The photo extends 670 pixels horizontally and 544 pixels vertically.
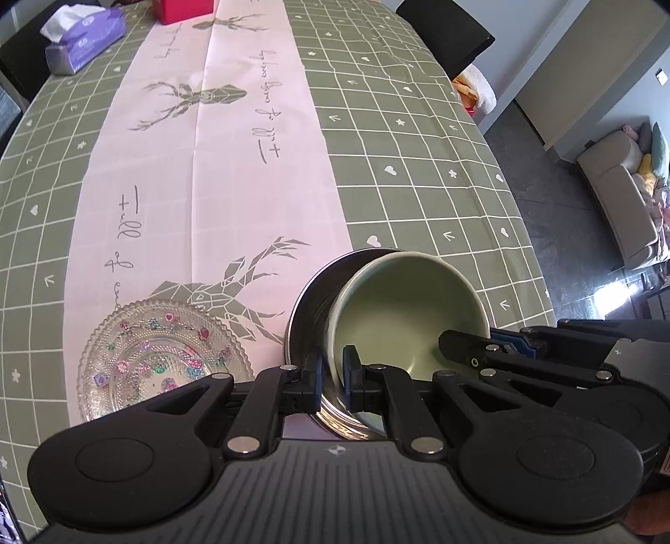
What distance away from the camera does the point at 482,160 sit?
43.2 cm

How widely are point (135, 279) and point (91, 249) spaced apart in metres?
0.069

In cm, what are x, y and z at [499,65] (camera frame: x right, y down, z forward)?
(75.1, -98.5, 103.7)

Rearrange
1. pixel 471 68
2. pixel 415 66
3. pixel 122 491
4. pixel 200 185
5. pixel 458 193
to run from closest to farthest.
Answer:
pixel 122 491
pixel 200 185
pixel 458 193
pixel 415 66
pixel 471 68

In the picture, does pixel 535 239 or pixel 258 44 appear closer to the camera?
pixel 258 44

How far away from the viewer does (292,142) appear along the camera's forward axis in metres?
0.346

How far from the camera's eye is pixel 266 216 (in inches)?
11.92

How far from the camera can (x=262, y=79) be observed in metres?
0.382

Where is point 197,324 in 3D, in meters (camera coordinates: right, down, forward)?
(-0.109, 0.036, 0.228)

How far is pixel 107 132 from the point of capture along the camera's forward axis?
294 mm

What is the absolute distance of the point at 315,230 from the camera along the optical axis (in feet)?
1.020

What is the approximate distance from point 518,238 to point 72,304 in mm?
544

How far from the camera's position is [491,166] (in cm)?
43.2

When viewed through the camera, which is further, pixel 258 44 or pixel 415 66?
pixel 415 66

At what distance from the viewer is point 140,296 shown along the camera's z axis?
9.62 inches

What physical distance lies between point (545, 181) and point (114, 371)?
2.422 m

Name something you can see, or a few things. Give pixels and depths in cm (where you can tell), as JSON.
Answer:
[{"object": "floor", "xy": [557, 218], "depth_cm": 166.3}, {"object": "patterned glass plate", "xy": [159, 364]}, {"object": "pale green bowl", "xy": [411, 309], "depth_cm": 19.2}, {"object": "steel bowl", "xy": [312, 301], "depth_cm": 17.9}]

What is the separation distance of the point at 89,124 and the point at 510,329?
2.015ft
